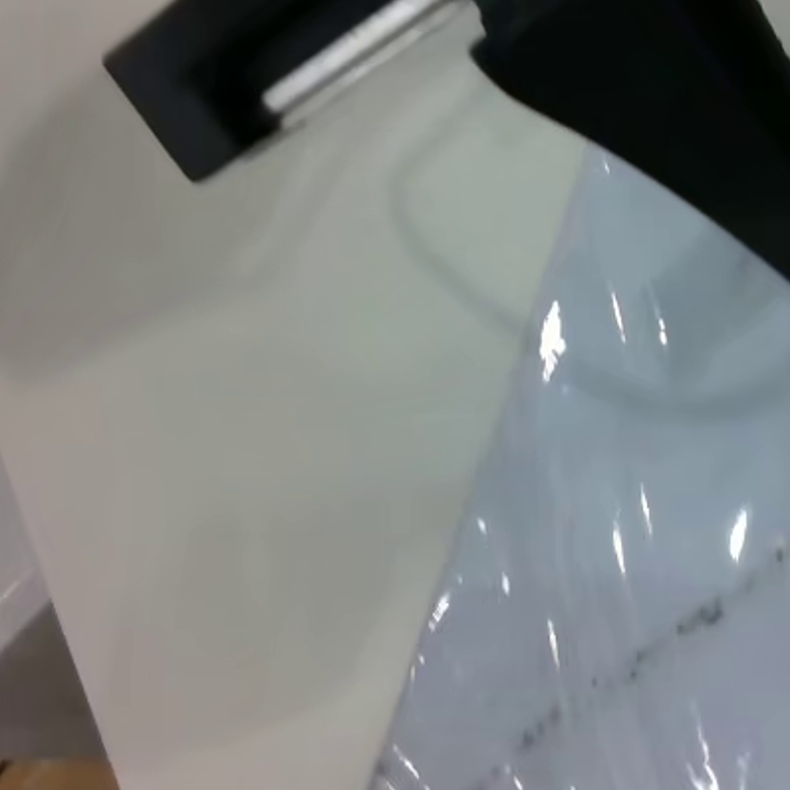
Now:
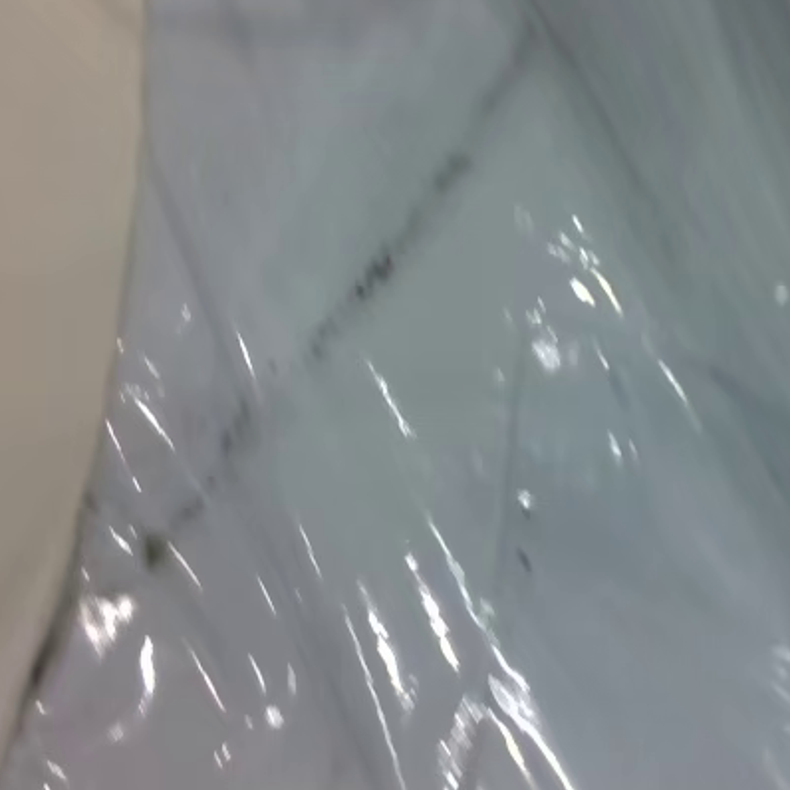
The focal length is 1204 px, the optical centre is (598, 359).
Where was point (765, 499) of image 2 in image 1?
out of view
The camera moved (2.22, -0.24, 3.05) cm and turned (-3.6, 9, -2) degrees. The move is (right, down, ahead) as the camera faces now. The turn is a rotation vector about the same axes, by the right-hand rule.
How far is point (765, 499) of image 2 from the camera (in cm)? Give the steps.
Match in image 1: out of view, so can't triangulate
Depth ≈ 21.4 cm
